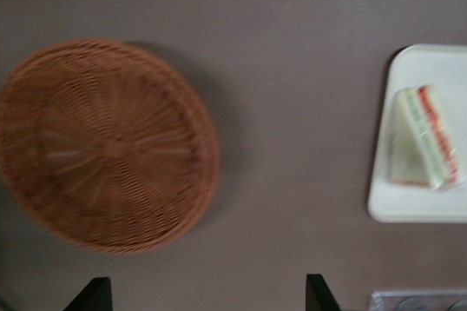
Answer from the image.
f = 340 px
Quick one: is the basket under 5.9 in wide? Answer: No.
